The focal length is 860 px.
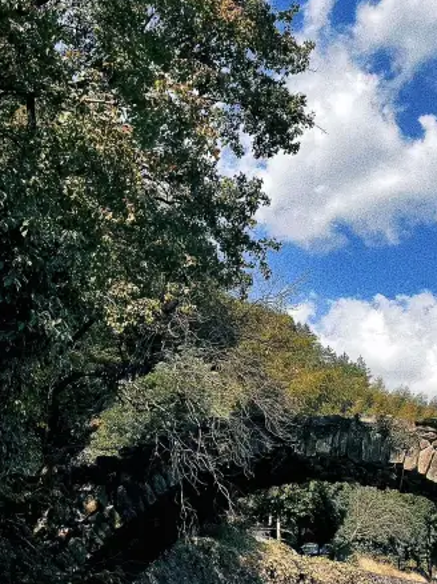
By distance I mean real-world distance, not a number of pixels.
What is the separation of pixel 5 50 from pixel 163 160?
2859mm

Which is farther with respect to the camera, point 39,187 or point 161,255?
point 161,255

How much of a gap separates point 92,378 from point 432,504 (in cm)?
2804

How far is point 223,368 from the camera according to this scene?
13.0 meters

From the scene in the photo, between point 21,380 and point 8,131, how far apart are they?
6.74 feet

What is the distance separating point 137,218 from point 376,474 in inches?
241

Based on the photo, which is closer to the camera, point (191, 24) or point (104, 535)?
point (191, 24)

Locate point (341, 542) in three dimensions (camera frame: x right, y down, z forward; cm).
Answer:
(447, 897, 3148)

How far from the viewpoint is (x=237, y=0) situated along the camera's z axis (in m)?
10.9

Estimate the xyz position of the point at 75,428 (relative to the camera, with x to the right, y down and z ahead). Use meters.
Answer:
(-2.04, 1.94, 12.63)

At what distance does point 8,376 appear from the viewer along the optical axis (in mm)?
6554

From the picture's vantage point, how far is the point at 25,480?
40.0 feet

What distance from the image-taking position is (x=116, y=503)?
43.9 ft

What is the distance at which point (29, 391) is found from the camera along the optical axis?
8935 millimetres

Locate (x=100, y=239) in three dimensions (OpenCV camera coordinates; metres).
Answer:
(-1.05, -0.48, 7.74)

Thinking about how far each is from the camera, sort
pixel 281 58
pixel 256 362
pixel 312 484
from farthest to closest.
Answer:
pixel 312 484 > pixel 256 362 > pixel 281 58

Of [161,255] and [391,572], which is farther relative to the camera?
[391,572]

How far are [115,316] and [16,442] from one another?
2800 mm

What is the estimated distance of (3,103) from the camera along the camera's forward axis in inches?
283

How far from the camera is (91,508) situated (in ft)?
43.8

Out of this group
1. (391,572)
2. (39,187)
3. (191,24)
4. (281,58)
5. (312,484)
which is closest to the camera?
(39,187)

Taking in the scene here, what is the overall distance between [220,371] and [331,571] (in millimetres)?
13747

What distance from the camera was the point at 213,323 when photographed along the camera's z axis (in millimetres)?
13624
